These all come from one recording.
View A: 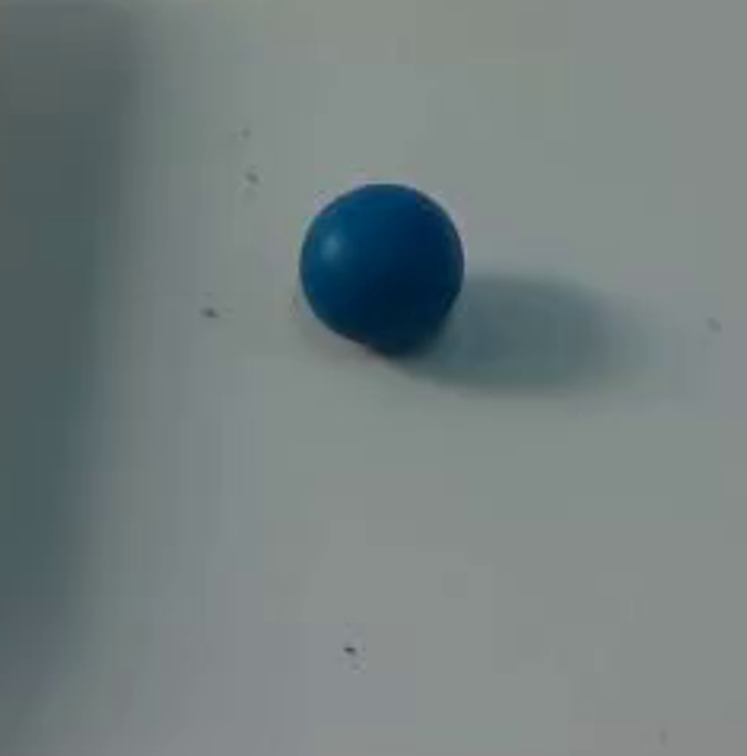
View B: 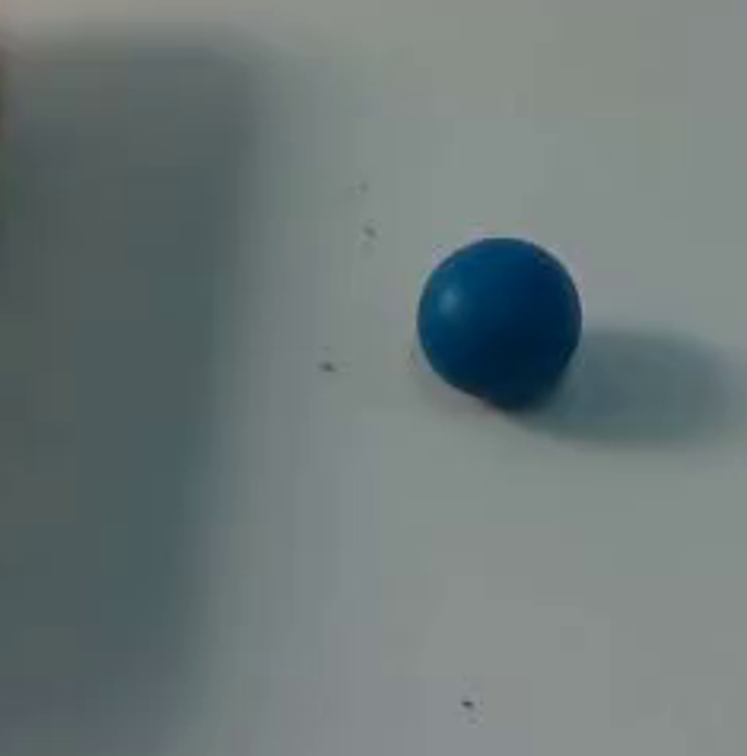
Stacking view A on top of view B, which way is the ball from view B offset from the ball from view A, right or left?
right
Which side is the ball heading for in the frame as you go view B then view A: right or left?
left
